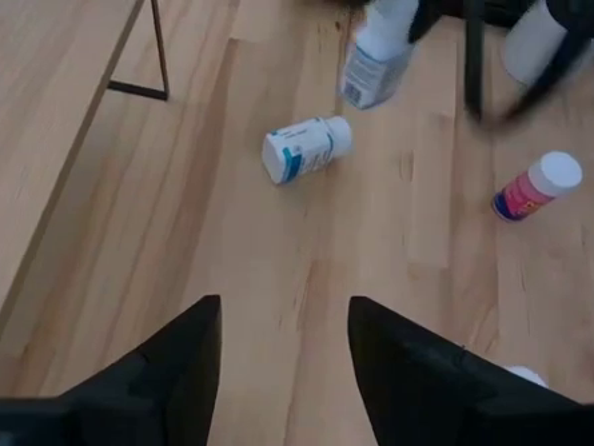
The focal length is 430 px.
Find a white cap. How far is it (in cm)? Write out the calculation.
Location: (557, 171)
Opposite edges: (539, 191), (572, 158)
Size in pixels = √((572 − 539)² + (191 − 158)²) = 47 px
Physical size ≈ 4.1 cm
Depth = focal length × physical size ÷ size in pixels = 430 × 4.1 ÷ 47 = 37.5 cm
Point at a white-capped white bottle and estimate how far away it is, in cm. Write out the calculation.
Location: (381, 48)
Opposite edges: (352, 43), (409, 60)
Size in pixels = √((409 − 352)² + (60 − 43)²) = 59 px
Physical size ≈ 4.8 cm
Depth = focal length × physical size ÷ size in pixels = 430 × 4.8 ÷ 59 = 35.0 cm
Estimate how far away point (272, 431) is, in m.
0.357
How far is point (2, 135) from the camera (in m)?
0.273
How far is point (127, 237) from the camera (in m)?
0.410
